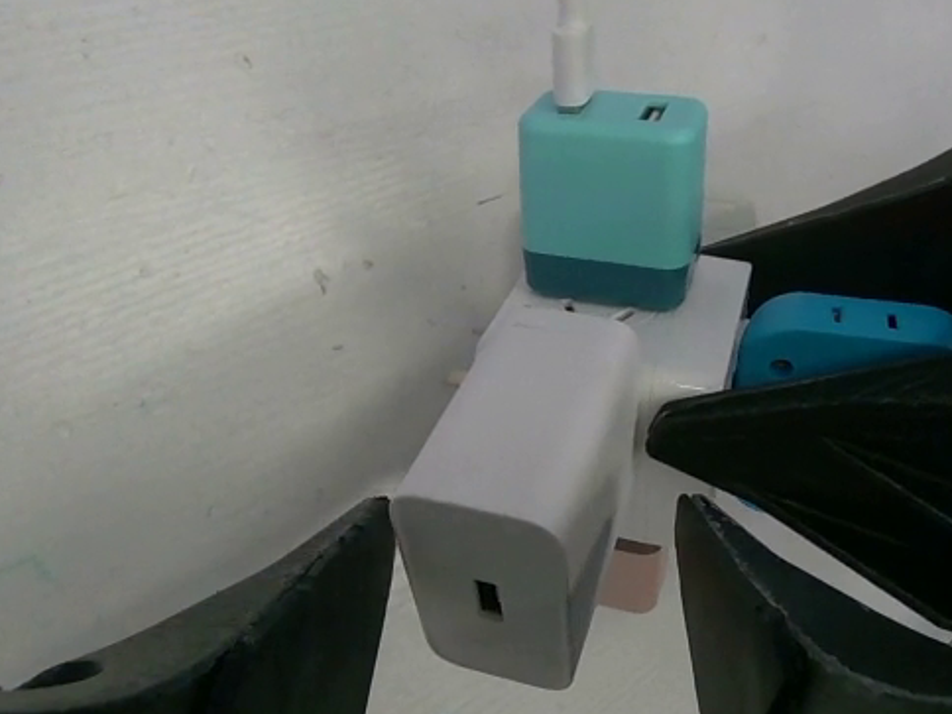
Q1. How much left-right adjustment before the fingers are lined up with the white plug at (512, 496)?
A1. left 0.3 cm

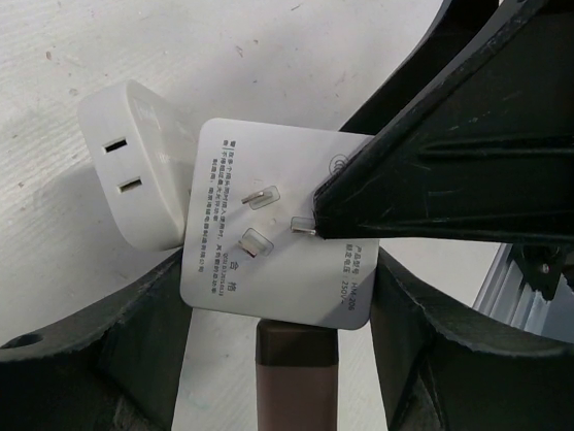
Q2. How much left-right adjustment before the fingers are lined up with the plug at (139, 141)?
A2. left 4.0 cm

